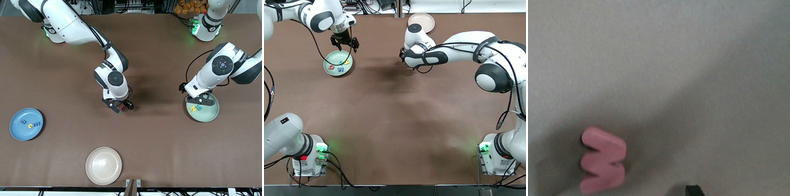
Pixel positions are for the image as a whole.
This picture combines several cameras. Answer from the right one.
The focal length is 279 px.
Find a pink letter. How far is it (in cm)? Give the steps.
Location: (603, 160)
Edges: (602, 190), (604, 130)
Size in the image = √((604 - 602)² + (190 - 130)²) = 60 px
True size ≈ 3.3 cm
Depth = focal length × true size / size in the image = 279 × 3.3 / 60 = 15.3 cm
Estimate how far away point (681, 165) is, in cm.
15.6
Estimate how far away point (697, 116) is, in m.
0.152
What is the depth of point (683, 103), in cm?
15.2
